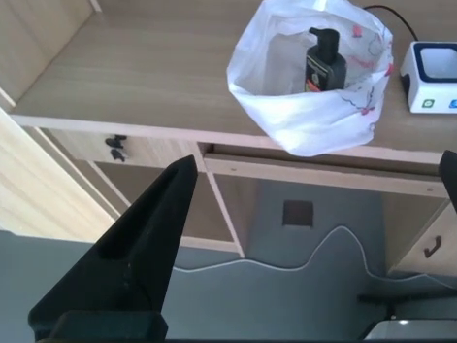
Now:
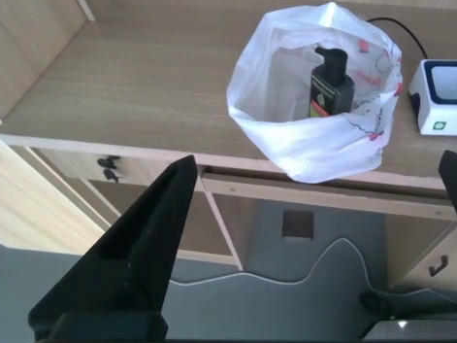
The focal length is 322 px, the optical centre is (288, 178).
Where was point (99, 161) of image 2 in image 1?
[107, 141]
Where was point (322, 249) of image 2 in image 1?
[322, 236]
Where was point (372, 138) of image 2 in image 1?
[363, 113]
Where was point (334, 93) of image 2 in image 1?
[327, 71]
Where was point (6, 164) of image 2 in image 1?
[18, 147]
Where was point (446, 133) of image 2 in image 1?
[435, 111]
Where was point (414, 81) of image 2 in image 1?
[405, 62]
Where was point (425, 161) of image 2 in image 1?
[415, 137]
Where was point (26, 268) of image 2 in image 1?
[34, 256]
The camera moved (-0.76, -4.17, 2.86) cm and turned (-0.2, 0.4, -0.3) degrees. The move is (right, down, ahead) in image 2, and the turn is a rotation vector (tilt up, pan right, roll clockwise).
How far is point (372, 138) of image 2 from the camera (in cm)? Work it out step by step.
Same point in image 1: (363, 113)
Lens distortion: small
Without the rotation = (363, 113) rotated by (0.2, -0.4, 0.3) degrees = (361, 112)
Parallax in y = 112 - 138 = -26 px
Pixels from centre = 112 - 178 = -66 px
Depth = (focal length × move down - pixels from centre × move ahead) / parallax = (322 × (-4.17) - (-66) × 2.86) / (-26) = (-1342.74 - (-188.76)) / (-26) = -1153.98 / (-26) = 44.4 cm
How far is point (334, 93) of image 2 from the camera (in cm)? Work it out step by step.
Same point in image 1: (327, 71)
Lens distortion: small
Without the rotation = (327, 71) rotated by (0.2, -0.4, 0.3) degrees = (325, 70)
Parallax in y = 70 - 93 = -23 px
Pixels from centre = 70 - 178 = -108 px
Depth = (focal length × move down - pixels from centre × move ahead) / parallax = (322 × (-4.17) - (-108) × 2.86) / (-23) = (-1342.74 - (-308.88)) / (-23) = -1033.86 / (-23) = 45.0 cm
